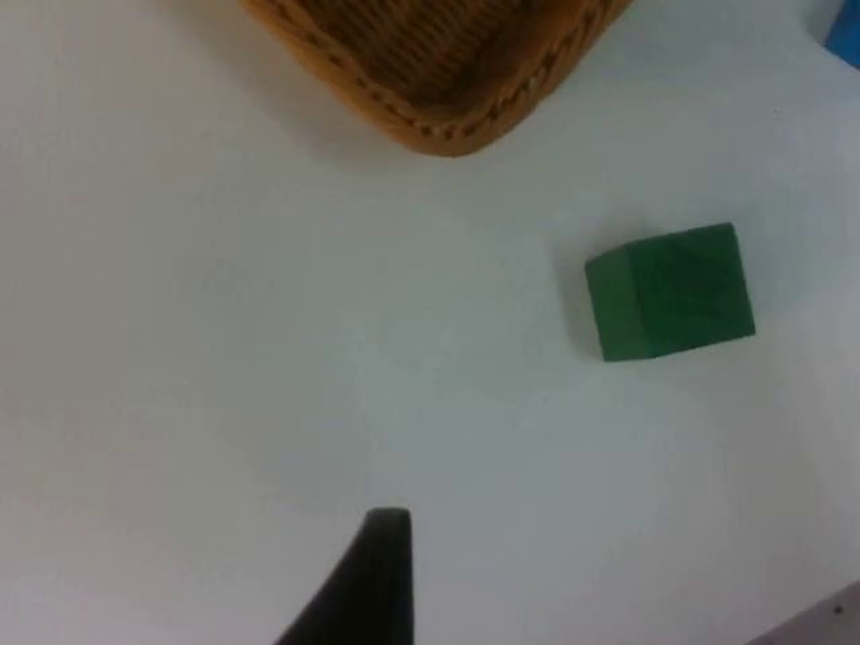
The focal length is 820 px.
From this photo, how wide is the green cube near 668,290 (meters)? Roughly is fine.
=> 0.07 m
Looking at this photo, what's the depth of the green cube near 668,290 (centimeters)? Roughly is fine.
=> 34 cm
